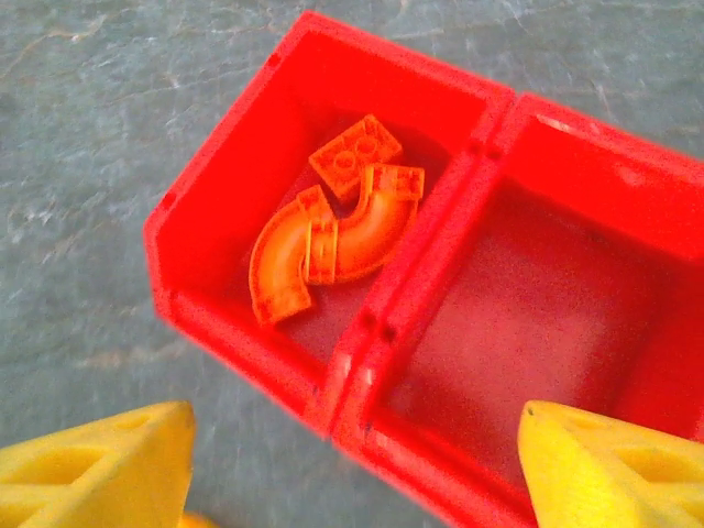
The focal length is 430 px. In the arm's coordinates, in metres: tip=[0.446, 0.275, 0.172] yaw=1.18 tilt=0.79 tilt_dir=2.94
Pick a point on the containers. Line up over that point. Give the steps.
Containers: at (210, 309)
Spot straight below the gripper: (409, 411)
Gap right in the image: about -0.099 m
Gap up in the image: about 0.050 m
Image right, in the arm's axes = (cos(yaw), sin(yaw)) = (cos(1.18), sin(1.18)) = (0.381, 0.925)
Image up, in the arm's axes = (-sin(yaw), cos(yaw)) = (-0.925, 0.381)
Move = gap right * image right + gap up * image up = -0.099 * (0.381, 0.925) + 0.050 * (-0.925, 0.381) = (-0.084, -0.073) m
Goal = tip + move = (0.446, 0.275) + (-0.084, -0.073) = (0.362, 0.202) m
Length of the move = sqrt((-0.084)^2 + (-0.073)^2) = 0.111 m
Already lined up (within 0.02 m)? 0.111 >= 0.02, so no
